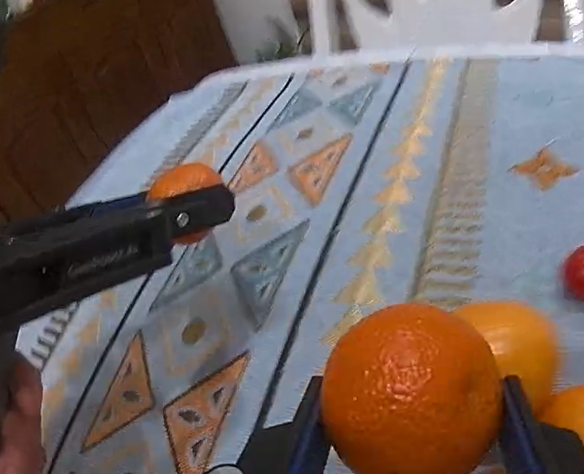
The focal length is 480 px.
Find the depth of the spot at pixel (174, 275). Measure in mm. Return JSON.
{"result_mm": 320}
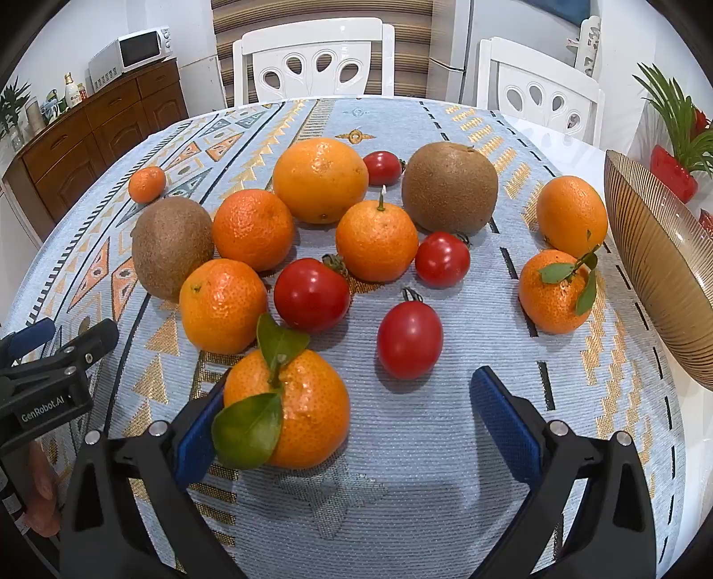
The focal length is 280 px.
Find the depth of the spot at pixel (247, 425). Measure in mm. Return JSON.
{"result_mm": 69}
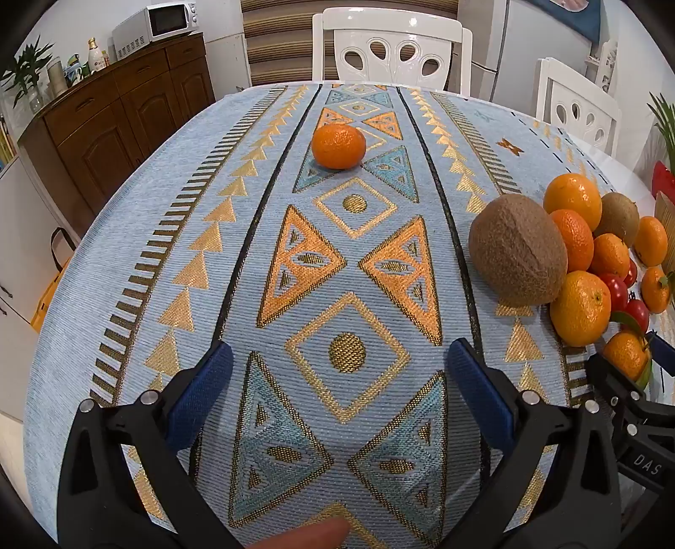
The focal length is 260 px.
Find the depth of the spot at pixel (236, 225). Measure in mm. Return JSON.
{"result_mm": 163}
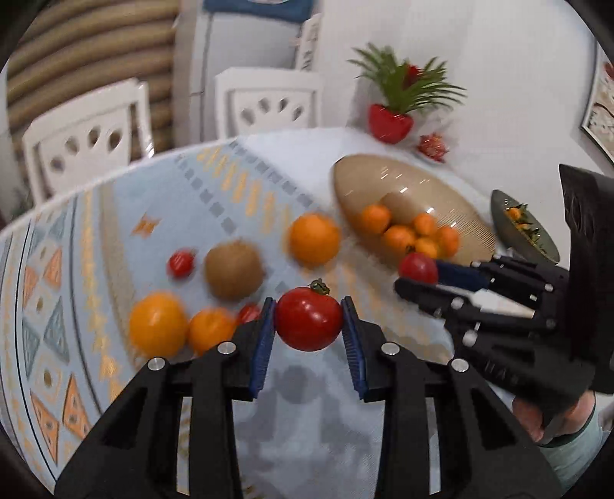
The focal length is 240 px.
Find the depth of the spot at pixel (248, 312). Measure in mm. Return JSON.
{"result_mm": 193}
